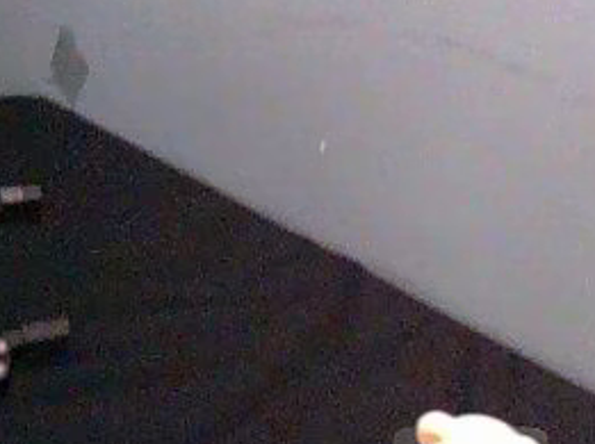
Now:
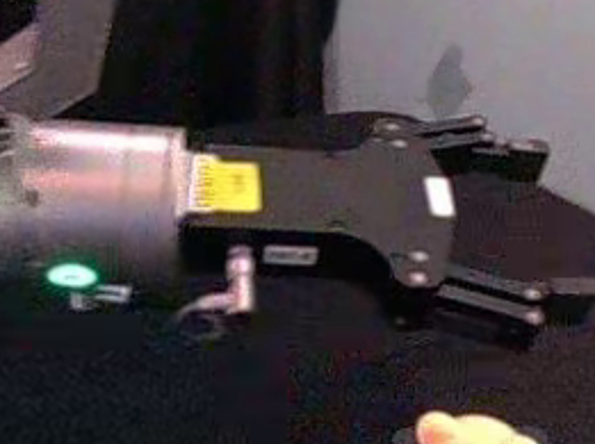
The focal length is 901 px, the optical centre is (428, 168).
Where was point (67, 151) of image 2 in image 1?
out of view
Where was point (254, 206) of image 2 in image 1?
out of view
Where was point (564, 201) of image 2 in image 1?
[179, 175]
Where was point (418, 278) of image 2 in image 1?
out of view
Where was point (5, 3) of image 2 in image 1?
out of view
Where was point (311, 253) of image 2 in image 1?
out of view
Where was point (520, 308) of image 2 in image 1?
out of view
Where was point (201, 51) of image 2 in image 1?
out of view
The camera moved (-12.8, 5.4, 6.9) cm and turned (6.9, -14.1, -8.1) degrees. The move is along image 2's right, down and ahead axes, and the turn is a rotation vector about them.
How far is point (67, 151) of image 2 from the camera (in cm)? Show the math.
Same point in image 1: out of view, so can't triangulate
Estimated depth ≈ 29.6 cm
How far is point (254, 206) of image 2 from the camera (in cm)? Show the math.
Same point in image 1: out of view, so can't triangulate
Estimated depth ≈ 31.3 cm
